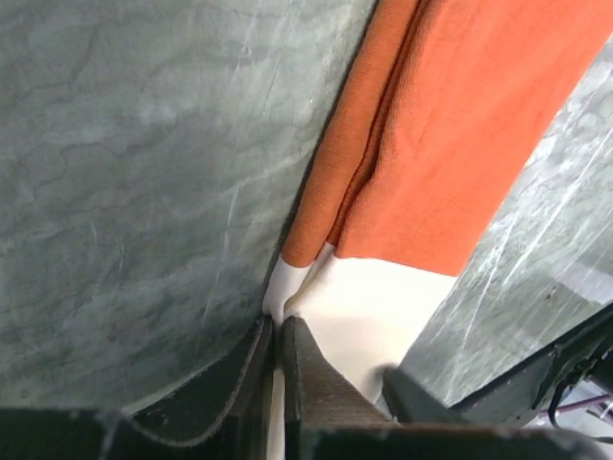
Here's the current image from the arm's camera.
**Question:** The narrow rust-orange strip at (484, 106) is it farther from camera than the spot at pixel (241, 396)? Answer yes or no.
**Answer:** yes

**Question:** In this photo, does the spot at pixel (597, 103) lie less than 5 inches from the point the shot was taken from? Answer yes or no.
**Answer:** no

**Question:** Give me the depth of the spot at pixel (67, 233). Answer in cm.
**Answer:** 9.6 centimetres

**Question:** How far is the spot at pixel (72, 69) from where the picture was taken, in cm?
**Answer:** 8.3 centimetres

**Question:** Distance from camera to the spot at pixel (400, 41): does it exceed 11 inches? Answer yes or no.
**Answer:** no

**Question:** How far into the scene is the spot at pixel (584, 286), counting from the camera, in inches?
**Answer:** 14.1 inches

